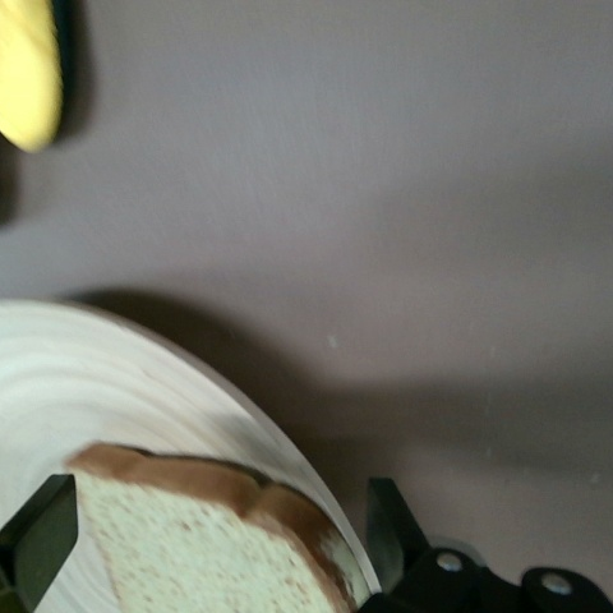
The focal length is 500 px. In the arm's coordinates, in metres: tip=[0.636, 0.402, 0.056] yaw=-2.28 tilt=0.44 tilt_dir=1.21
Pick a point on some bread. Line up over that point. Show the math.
Bread: pixel (197, 535)
Spot straight below the gripper: (255, 452)
Offset right in the image ≈ -0.019 m
Offset up in the image ≈ -0.033 m
Image right, in the arm's axes = (cos(yaw), sin(yaw)) = (cos(-2.28), sin(-2.28)) = (-0.651, -0.759)
Image up, in the arm's axes = (-sin(yaw), cos(yaw)) = (0.759, -0.651)
Move = offset right * image right + offset up * image up = -0.019 * (-0.651, -0.759) + (-0.033) * (0.759, -0.651) = (-0.013, 0.036) m
Goal = tip + move = (0.636, 0.402) + (-0.013, 0.036) = (0.623, 0.438) m
Distance to move = sqrt((-0.013)^2 + 0.036^2) = 0.038 m
Already lined up (within 0.02 m)? 0.038 >= 0.02, so no
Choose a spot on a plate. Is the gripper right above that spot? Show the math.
Plate: pixel (4, 386)
Spot straight below the gripper: (255, 452)
Offset right in the image ≈ -0.140 m
Offset up in the image ≈ 0.000 m
Image right, in the arm's axes = (cos(yaw), sin(yaw)) = (cos(-2.28), sin(-2.28)) = (-0.651, -0.759)
Image up, in the arm's axes = (-sin(yaw), cos(yaw)) = (0.759, -0.651)
Move = offset right * image right + offset up * image up = -0.140 * (-0.651, -0.759) + 0.000 * (0.759, -0.651) = (0.091, 0.106) m
Goal = tip + move = (0.636, 0.402) + (0.091, 0.106) = (0.727, 0.508) m
Distance to move = sqrt(0.091^2 + 0.106^2) = 0.140 m
Lined up (within 0.02 m)? 0.140 >= 0.02, so no
